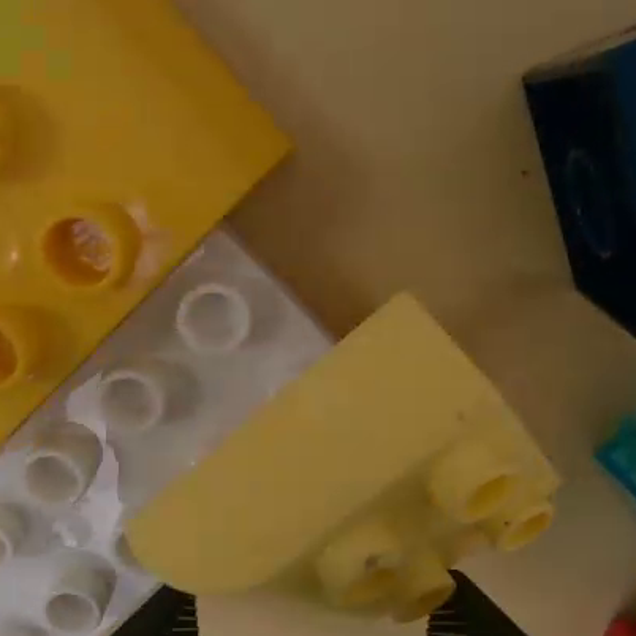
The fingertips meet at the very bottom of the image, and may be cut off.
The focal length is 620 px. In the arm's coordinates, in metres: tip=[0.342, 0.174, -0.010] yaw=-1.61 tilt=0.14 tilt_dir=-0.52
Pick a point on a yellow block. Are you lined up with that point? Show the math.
Yellow block: at (68, 141)
Where the gripper would land: (310, 554)
Gap right in the picture ≈ -0.028 m
Gap up in the picture ≈ 0.068 m
Picture right, in the arm's axes = (cos(yaw), sin(yaw)) = (cos(-1.61), sin(-1.61)) = (-0.039, -0.999)
Picture up, in the arm's axes = (-sin(yaw), cos(yaw)) = (0.999, -0.039)
Move = gap right × picture right + gap up × picture up = -0.028 × (-0.039, -0.999) + 0.068 × (0.999, -0.039) = (0.069, 0.025) m
Target = tip + move = (0.342, 0.174) + (0.069, 0.025) = (0.411, 0.199) m
Length of the move = √(0.069² + 0.025²) = 0.073 m
Lined up (within 0.02 m)? 0.073 ≥ 0.02, so no
